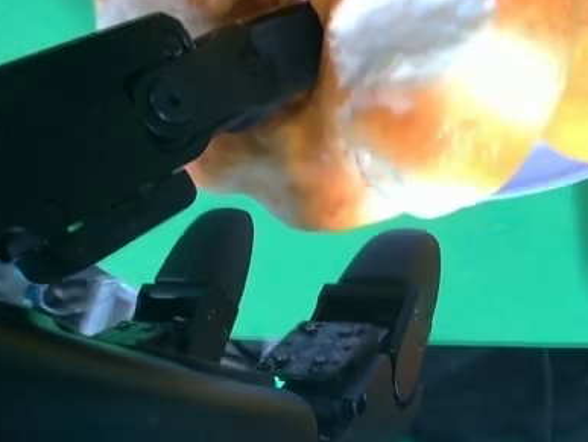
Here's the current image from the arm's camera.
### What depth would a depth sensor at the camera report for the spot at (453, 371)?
Roughly 80.5 centimeters.

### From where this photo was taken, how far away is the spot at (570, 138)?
Roughly 18.3 centimeters.

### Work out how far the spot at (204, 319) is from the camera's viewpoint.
Roughly 13.0 centimeters.

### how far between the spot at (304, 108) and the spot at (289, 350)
Roughly 4.4 centimeters.

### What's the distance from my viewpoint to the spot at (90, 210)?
Roughly 7.5 centimeters.

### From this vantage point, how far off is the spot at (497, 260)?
Roughly 35.2 centimeters.

